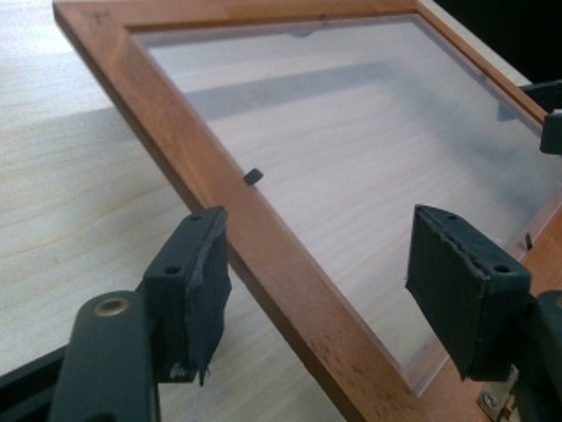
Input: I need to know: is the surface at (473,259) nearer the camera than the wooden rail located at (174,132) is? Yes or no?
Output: Yes.
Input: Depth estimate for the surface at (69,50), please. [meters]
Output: Somewhere near 0.197 meters.
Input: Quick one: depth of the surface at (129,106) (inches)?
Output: Roughly 5.1 inches.
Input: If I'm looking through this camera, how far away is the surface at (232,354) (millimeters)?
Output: The surface at (232,354) sits about 138 millimeters away.
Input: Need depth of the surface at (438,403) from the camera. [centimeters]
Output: Somewhere near 9.3 centimeters.
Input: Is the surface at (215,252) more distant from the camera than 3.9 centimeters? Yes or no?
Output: Yes.
